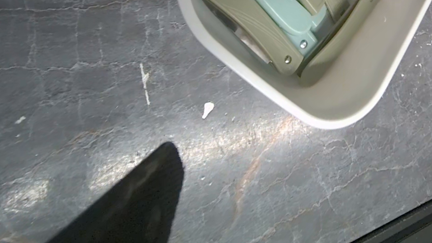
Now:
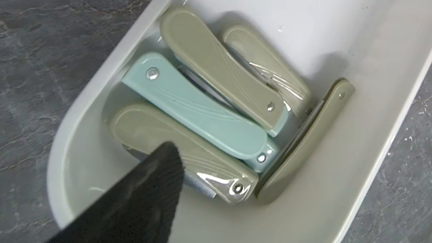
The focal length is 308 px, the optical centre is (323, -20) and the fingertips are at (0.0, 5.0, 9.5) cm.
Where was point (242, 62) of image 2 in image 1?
out of view
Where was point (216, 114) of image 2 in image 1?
out of view
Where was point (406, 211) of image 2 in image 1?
[416, 133]
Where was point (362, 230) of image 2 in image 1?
[379, 142]
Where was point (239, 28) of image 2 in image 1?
out of view
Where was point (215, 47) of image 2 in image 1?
out of view
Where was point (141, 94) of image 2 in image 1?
out of view
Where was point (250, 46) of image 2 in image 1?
out of view
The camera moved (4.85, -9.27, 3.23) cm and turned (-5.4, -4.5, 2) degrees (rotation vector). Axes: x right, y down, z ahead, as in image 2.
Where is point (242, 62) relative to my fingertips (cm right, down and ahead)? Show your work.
In image 1: out of view, so can't triangulate
Depth ~ 20.8 cm
Right of the camera ~ -5.5 cm
Down from the camera ~ 5.2 cm
Offset = (right, down, depth) - fingertips = (-5.5, 5.2, 20.8) - (0.0, 5.0, 9.5) = (-5.5, 0.2, 11.3) cm
Is that point where the fingertips would close? no
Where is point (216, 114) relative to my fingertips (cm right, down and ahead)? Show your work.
In image 1: out of view, so can't triangulate
Depth ~ 19.2 cm
Right of the camera ~ -6.7 cm
Down from the camera ~ 7.8 cm
Offset = (right, down, depth) - fingertips = (-6.7, 7.8, 19.2) - (0.0, 5.0, 9.5) = (-6.7, 2.8, 9.7) cm
Is that point where the fingertips would close? no
